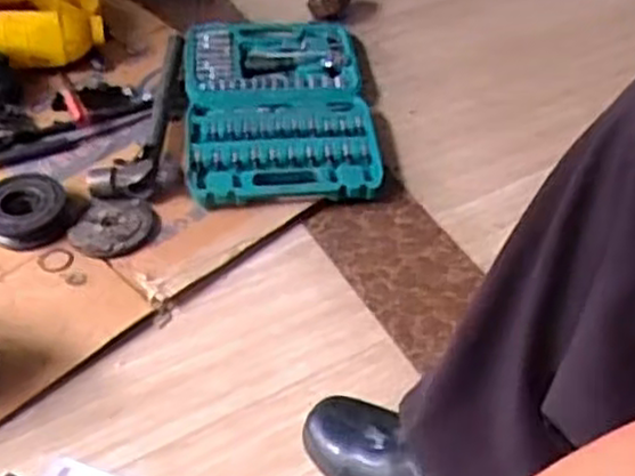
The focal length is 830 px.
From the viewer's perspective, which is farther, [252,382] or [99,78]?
[99,78]

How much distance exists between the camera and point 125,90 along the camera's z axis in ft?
3.939

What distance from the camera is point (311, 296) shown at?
3.245 ft

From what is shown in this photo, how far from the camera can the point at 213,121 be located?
1.125 m

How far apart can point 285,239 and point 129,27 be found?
51.2 cm

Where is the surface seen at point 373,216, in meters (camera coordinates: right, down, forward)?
(0.072, -0.027, 1.068)

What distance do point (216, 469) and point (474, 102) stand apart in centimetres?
70.6

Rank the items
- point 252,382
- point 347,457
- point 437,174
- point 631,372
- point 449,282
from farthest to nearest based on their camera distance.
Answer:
point 437,174, point 449,282, point 252,382, point 347,457, point 631,372

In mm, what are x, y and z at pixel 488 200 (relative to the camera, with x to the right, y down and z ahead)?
(228, -50, 1104)

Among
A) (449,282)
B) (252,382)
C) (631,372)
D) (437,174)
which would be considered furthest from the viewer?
(437,174)

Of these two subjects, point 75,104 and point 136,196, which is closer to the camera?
point 136,196

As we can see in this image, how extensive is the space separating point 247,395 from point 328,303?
0.541 ft

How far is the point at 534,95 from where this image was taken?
1.276 metres

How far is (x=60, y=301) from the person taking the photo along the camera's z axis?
0.944m

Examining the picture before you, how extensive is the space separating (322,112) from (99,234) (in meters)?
0.349

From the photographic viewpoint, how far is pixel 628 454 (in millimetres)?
349

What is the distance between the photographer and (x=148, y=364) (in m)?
0.908

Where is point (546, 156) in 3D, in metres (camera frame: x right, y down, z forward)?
(0.325, -0.114, 1.177)

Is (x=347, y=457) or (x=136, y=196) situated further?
(x=136, y=196)

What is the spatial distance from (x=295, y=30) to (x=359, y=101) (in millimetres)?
196

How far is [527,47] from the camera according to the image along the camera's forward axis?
1.427 metres

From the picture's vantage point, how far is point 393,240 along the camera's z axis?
104.5cm

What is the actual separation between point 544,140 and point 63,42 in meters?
0.692
